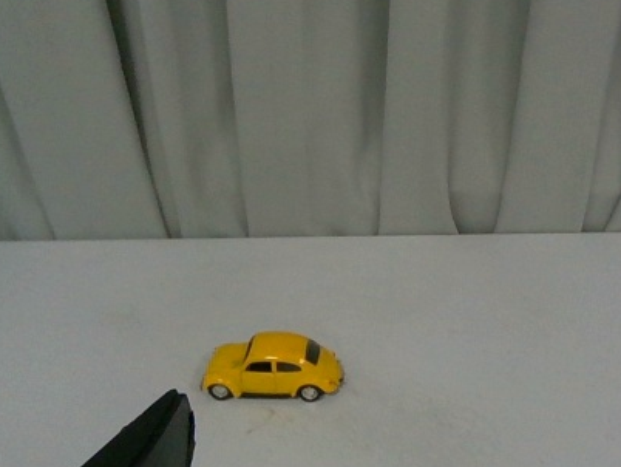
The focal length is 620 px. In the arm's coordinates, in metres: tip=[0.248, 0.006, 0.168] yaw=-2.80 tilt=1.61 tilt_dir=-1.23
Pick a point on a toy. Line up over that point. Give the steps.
Toy: pixel (281, 364)
Where the gripper would land: below the image
Gap right in the image ≈ -0.070 m
Gap up in the image ≈ 0.268 m
Image right, in the arm's axes = (cos(yaw), sin(yaw)) = (cos(-2.80), sin(-2.80)) = (-0.942, -0.335)
Image up, in the arm's axes = (-sin(yaw), cos(yaw)) = (0.335, -0.942)
Move = gap right × image right + gap up × image up = -0.070 × (-0.942, -0.335) + 0.268 × (0.335, -0.942) = (0.156, -0.229) m
New position = tip + move = (0.248, 0.006) + (0.156, -0.229) = (0.404, -0.223) m
Length of the move = √(0.156² + (-0.229)²) = 0.277 m
Lined up before the move (within 0.02 m)? 0.277 ≥ 0.02, so no
